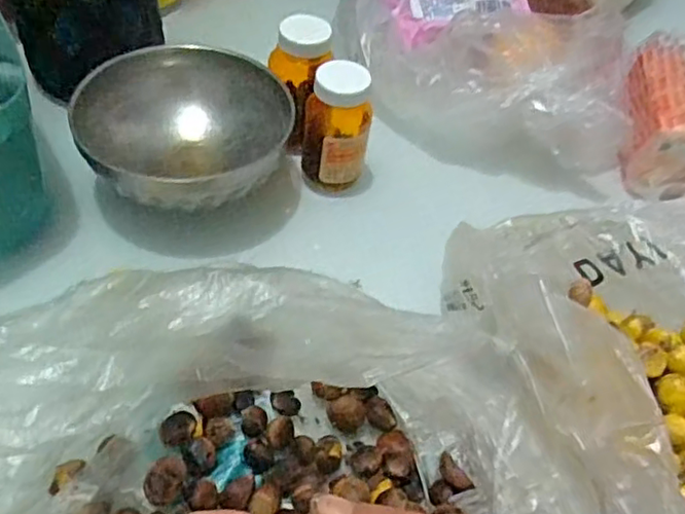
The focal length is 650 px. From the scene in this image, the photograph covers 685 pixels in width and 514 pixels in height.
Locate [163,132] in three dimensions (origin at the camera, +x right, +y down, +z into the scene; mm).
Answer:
(-134, -93, 482)

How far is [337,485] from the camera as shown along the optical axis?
1.147 ft

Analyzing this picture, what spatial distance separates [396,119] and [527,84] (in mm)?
106

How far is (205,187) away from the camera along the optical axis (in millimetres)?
432

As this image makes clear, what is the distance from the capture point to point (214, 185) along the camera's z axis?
432 millimetres

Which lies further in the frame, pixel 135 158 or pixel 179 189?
pixel 135 158

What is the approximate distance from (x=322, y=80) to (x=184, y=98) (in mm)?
106

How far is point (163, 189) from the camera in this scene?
0.426 meters

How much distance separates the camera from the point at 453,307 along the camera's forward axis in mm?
436

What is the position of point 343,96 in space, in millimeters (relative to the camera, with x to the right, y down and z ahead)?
(0, -113, 458)

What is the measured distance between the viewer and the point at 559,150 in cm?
51.8

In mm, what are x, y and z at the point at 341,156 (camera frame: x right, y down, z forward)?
(-1, -76, 495)

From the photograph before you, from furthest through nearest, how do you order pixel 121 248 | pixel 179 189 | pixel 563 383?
1. pixel 121 248
2. pixel 179 189
3. pixel 563 383

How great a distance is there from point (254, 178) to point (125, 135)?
11.4 centimetres

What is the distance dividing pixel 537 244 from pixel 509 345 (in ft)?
0.414

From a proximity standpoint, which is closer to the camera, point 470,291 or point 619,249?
point 470,291

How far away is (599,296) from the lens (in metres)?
0.458

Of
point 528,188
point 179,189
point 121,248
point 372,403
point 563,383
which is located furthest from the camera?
point 528,188

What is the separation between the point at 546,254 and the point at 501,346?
12.5 cm

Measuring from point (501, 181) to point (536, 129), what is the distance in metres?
0.052

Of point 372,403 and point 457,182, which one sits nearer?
point 372,403

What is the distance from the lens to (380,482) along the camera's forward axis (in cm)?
35.8

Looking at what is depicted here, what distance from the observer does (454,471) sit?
357 mm
